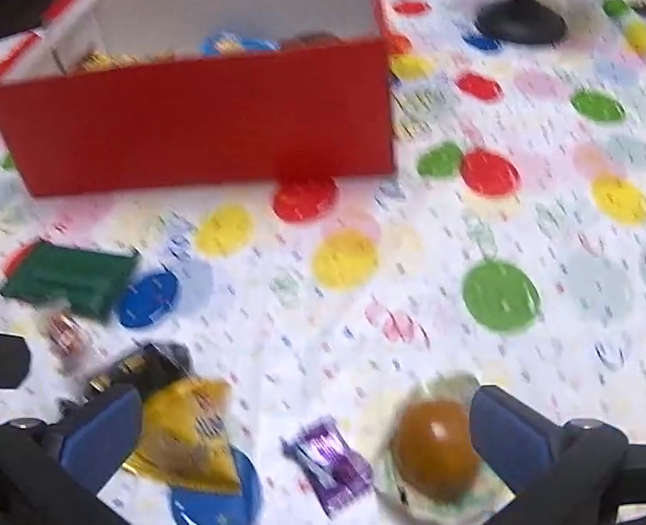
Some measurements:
depth of the point at (376,156) (cm) = 37.6
the point at (418,16) compared to the small purple foil-wrapped candy at (330,457), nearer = small purple foil-wrapped candy at (330,457)
the point at (325,401) distance from lens (cm) = 28.0
